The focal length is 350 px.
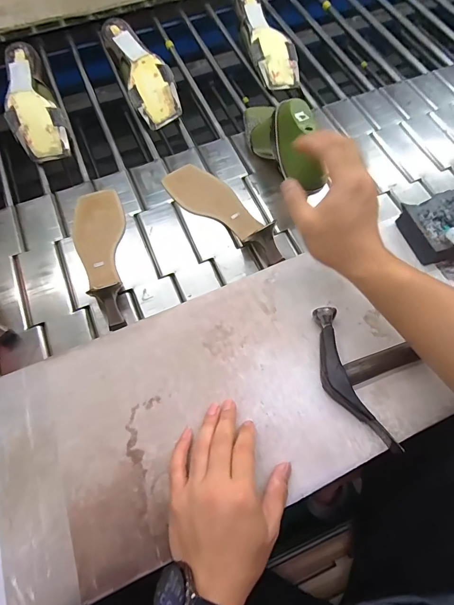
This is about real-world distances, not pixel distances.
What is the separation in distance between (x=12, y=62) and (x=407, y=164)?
0.726 m

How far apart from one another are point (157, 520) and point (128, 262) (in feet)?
1.115

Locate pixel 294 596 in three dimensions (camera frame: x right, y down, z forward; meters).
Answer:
(0.097, 0.423, 0.510)

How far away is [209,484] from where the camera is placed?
32.7cm

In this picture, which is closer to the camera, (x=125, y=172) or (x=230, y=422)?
(x=230, y=422)

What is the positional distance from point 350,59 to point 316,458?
807 millimetres

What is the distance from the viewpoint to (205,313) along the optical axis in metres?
0.443

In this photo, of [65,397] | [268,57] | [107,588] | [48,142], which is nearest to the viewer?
[107,588]

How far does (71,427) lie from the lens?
15.24 inches

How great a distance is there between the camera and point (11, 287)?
516 millimetres

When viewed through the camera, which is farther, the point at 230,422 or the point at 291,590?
the point at 291,590

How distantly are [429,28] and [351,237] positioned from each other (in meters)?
0.763

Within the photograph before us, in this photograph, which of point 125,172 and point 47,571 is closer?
point 47,571

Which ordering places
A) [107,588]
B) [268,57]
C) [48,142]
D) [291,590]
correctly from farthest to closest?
[268,57] → [48,142] → [291,590] → [107,588]

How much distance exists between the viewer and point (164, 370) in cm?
41.5

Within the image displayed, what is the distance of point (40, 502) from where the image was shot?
359mm

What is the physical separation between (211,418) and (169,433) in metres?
0.050

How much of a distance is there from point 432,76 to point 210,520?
87.7cm

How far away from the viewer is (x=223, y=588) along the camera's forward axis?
0.292 m

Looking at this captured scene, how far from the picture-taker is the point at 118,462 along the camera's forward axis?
374mm

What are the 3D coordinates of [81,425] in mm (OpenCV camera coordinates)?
(-160, 135, 388)

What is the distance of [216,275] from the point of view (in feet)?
1.734

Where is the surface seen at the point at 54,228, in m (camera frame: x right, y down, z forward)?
(-0.271, -0.116, 0.559)
